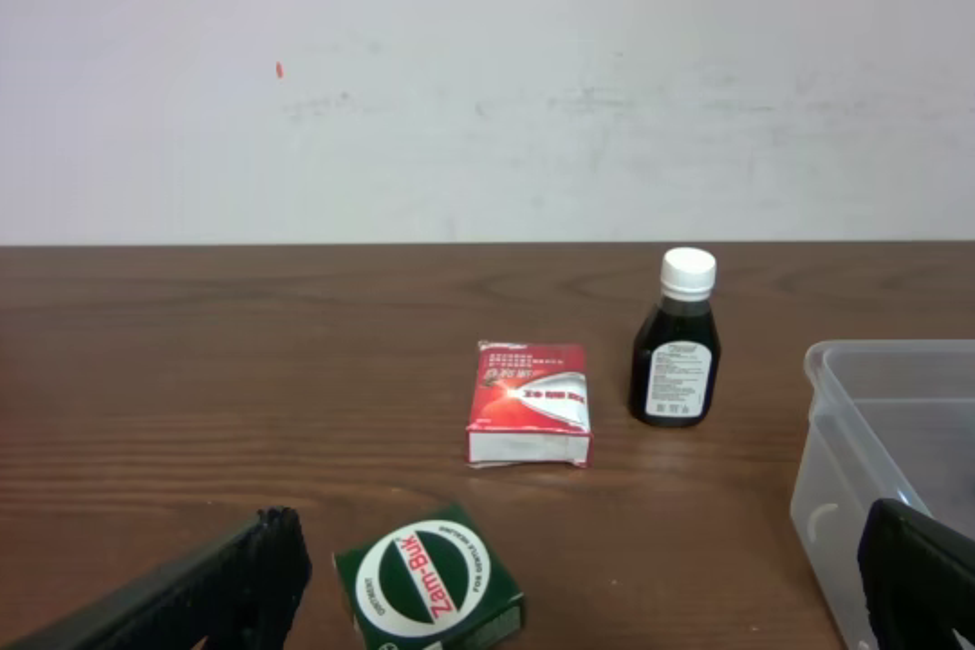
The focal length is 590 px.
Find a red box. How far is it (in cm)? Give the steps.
Pixel: (531, 396)
Opposite edges: (474, 403), (588, 405)
Size in pixels = sqrt((588 - 474)**2 + (405 - 403)**2) = 114 px
Physical size ~ 6.6 cm
Distance = focal length * physical size / size in pixels = 590 * 6.6 / 114 = 34.2 cm
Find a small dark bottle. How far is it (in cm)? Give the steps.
Pixel: (676, 343)
Opposite edges: (638, 333), (717, 340)
Size in pixels = sqrt((717 - 638)**2 + (340 - 333)**2) = 79 px
Physical size ~ 4.6 cm
Distance = focal length * physical size / size in pixels = 590 * 4.6 / 79 = 34.4 cm
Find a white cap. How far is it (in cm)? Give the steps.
Pixel: (687, 264)
Opposite edges: (661, 274), (714, 274)
Size in pixels = 714 - 661 = 53 px
Physical size ~ 2.9 cm
Distance = focal length * physical size / size in pixels = 590 * 2.9 / 53 = 32.3 cm
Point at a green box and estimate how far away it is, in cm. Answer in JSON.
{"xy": [434, 594], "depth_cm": 23.9}
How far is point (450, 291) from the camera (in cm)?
51.7
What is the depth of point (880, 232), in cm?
64.1
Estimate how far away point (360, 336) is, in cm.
44.9
